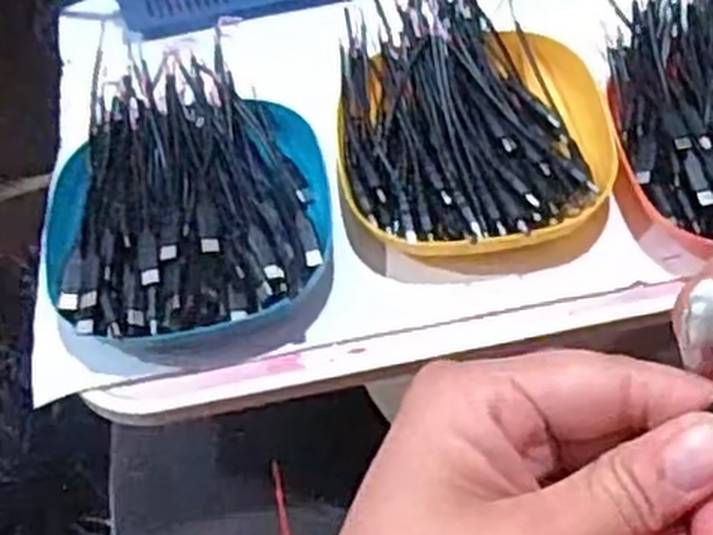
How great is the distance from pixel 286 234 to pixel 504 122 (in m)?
0.124

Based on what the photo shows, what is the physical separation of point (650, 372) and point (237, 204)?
0.286 m

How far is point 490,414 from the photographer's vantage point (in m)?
0.229

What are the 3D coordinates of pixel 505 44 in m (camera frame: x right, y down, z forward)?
(0.082, -0.122, 0.521)

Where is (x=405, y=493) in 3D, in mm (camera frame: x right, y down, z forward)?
(12, 51, 228)

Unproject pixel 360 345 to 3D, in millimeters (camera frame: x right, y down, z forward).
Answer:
(3, 36, 469)

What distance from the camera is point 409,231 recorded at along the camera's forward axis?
18.65 inches

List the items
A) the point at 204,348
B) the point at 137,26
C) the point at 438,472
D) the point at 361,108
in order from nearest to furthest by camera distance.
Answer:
the point at 438,472
the point at 204,348
the point at 361,108
the point at 137,26

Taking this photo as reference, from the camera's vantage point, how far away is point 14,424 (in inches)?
37.71

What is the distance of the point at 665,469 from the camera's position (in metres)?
0.227

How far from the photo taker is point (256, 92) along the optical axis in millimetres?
520

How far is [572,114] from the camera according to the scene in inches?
19.70

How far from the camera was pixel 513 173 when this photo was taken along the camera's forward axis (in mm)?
467

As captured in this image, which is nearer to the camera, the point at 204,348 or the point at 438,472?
the point at 438,472

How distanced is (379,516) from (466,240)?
0.243 m

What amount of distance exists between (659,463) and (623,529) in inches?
0.67

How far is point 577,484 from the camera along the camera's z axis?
230 mm

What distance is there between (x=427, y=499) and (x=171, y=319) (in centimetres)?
24.7

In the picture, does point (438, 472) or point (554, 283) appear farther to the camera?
point (554, 283)

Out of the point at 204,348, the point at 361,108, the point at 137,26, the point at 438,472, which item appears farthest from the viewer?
the point at 137,26

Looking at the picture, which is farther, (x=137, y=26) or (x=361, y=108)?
(x=137, y=26)

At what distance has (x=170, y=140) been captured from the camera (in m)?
0.499

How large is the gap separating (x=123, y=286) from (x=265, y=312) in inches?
2.57
